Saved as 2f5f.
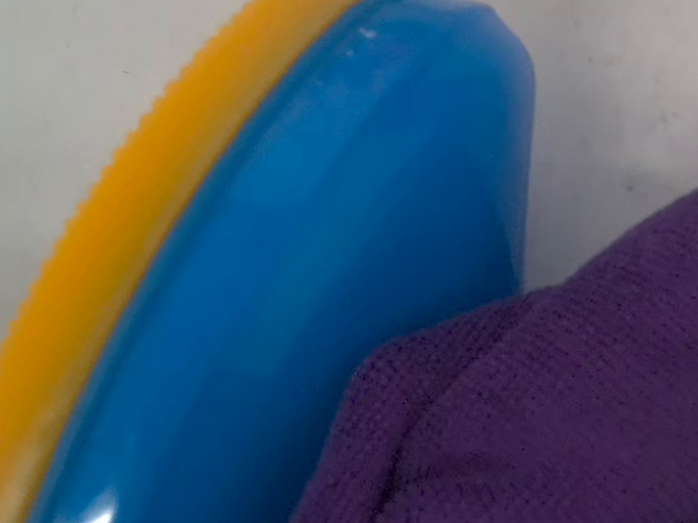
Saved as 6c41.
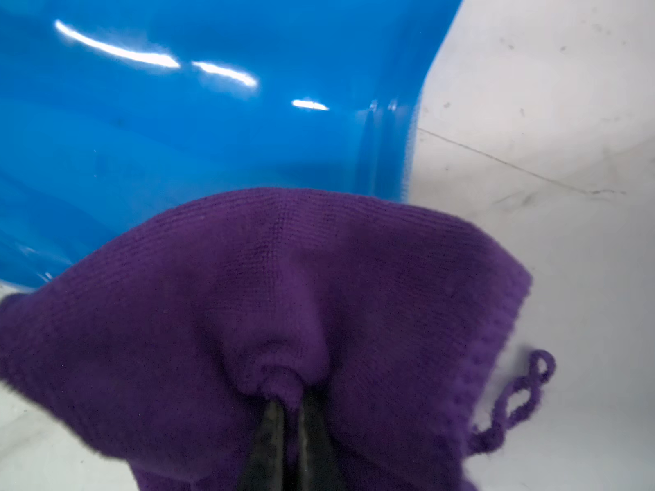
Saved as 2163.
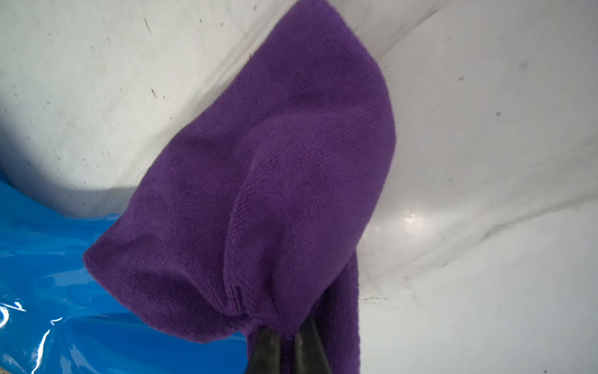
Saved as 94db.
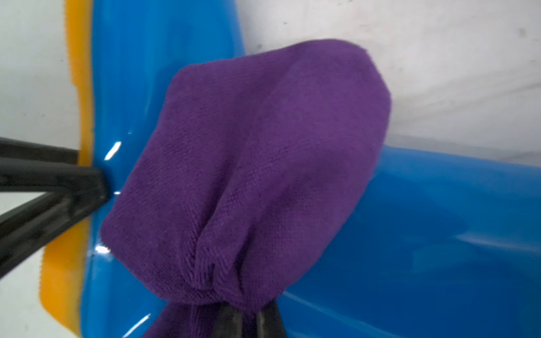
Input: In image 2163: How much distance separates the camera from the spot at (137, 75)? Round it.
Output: 0.12 metres
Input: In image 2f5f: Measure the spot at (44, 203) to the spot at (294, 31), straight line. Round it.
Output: 0.14 metres
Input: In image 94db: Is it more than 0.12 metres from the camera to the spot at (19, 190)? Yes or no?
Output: no
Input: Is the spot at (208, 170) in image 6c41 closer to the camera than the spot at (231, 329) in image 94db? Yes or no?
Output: no
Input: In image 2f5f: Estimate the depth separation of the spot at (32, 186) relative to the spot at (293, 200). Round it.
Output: 0.13 metres
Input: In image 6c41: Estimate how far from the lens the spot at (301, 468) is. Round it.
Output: 0.06 metres
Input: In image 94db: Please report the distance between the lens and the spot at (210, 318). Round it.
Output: 0.08 metres
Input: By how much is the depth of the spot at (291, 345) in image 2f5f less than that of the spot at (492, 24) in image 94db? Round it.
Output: 0.04 metres
